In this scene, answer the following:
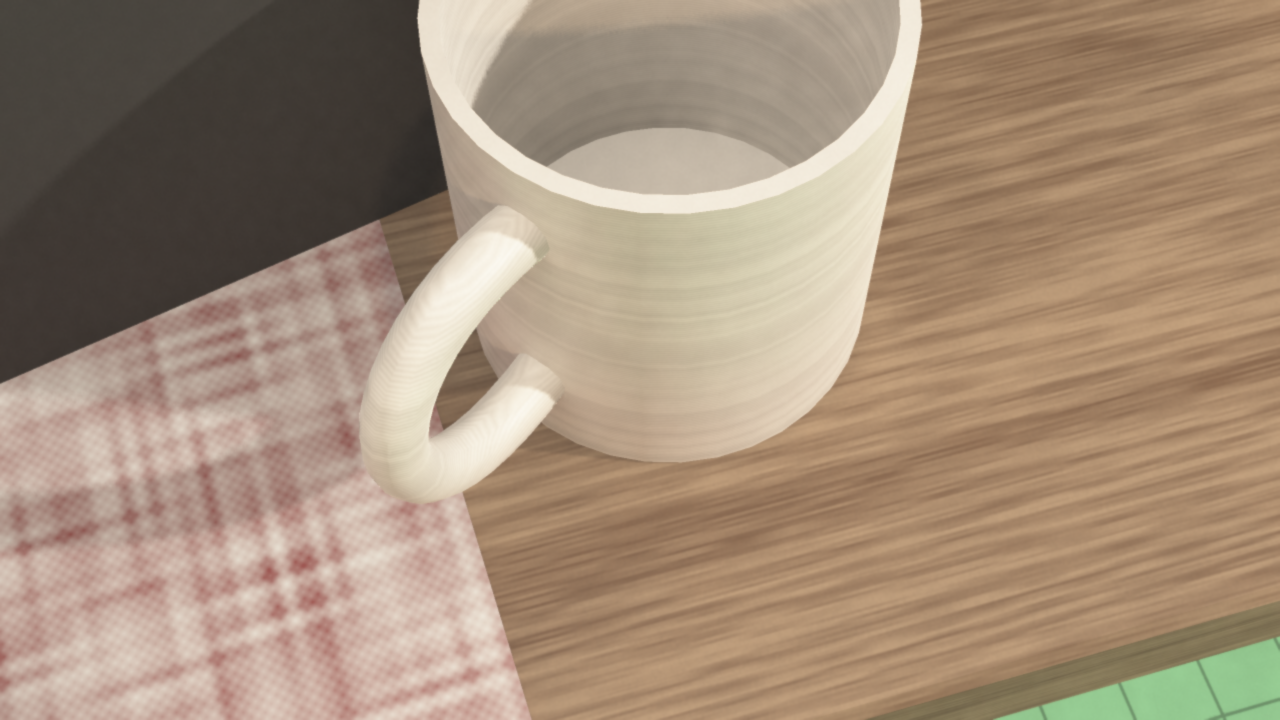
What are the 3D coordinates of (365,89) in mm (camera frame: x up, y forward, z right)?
(46, 283, -47)

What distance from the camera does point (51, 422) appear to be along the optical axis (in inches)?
11.60

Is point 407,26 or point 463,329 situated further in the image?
point 407,26

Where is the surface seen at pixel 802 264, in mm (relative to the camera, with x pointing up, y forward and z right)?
(14, 243, 24)

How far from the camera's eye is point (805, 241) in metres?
0.237

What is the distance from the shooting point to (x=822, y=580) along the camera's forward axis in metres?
0.279

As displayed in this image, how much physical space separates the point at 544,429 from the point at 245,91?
77 mm

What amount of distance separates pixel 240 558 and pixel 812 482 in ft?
0.325

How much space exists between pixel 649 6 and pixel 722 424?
74 millimetres

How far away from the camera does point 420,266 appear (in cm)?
31.0

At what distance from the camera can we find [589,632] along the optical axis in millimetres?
275

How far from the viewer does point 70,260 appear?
0.922ft

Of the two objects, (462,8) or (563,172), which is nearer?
(462,8)

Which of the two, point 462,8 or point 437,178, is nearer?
point 462,8

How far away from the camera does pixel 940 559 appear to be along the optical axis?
281 millimetres

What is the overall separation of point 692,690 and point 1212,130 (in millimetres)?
153

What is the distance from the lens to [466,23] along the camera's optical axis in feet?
0.847
